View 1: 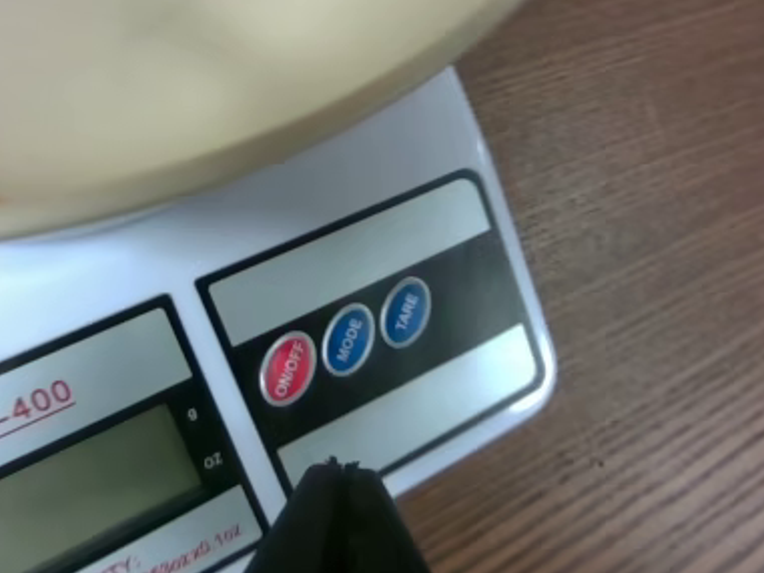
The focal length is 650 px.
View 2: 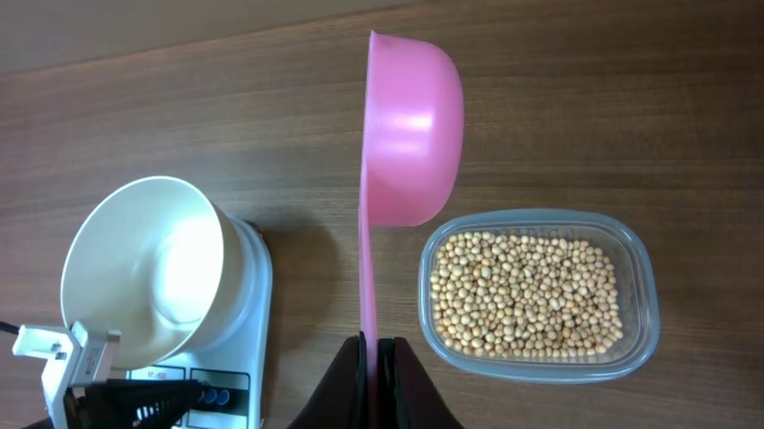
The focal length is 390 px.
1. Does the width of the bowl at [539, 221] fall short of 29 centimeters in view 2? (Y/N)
Y
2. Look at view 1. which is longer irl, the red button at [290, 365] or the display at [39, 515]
the display
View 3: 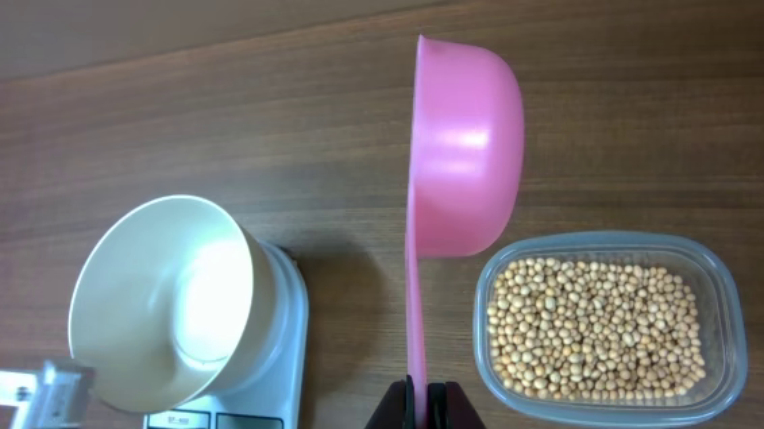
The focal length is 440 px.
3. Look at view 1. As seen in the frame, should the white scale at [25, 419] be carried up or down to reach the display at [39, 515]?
down
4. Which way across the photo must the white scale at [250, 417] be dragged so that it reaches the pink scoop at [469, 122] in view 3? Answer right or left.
right
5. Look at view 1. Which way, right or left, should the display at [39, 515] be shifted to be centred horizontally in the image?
right
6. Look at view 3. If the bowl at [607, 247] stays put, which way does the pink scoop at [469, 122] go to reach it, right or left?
right
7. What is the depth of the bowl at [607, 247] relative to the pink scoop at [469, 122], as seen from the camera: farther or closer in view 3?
farther
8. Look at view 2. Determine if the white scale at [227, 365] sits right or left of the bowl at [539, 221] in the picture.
left
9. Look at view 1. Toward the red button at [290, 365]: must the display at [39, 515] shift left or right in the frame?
right
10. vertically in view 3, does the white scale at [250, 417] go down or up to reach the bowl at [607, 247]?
up
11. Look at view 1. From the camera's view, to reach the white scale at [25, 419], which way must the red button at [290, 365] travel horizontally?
left
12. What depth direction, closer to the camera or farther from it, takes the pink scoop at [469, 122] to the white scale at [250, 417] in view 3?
farther
